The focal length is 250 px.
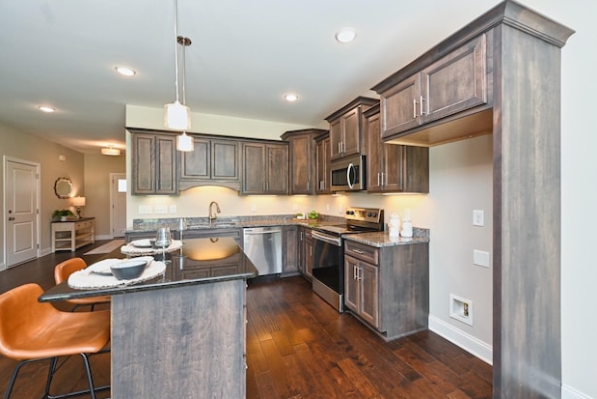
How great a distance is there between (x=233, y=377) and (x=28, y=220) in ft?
22.0

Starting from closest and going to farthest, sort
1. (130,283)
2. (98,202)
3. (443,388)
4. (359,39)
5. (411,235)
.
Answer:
(130,283)
(443,388)
(359,39)
(411,235)
(98,202)

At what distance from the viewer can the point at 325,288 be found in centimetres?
325

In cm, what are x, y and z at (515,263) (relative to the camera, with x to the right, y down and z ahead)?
(118, 34, 136)

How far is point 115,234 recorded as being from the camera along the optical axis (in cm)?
825

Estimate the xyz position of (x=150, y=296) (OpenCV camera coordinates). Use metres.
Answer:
(-0.77, 0.50, 1.34)

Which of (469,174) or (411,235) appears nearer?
(469,174)

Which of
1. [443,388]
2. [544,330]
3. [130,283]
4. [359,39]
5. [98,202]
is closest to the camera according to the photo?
[130,283]

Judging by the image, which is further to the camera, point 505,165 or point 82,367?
point 82,367

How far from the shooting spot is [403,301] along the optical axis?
96.7 inches

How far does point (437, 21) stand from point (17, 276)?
685cm

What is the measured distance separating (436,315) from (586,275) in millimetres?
1302

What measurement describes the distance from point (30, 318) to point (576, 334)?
10.5 ft

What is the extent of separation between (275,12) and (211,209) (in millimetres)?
3119

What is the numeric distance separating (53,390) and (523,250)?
10.4ft

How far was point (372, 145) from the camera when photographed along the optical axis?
2.81 metres

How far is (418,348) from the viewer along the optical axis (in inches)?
89.6

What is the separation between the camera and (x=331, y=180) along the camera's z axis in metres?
3.69

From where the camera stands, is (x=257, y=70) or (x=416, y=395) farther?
(x=257, y=70)

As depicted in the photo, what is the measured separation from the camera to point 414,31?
6.63 ft

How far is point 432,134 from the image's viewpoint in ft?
6.64

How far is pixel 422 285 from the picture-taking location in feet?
8.36

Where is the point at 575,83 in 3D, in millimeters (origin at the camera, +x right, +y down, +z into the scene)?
(1685, -705, 1503)
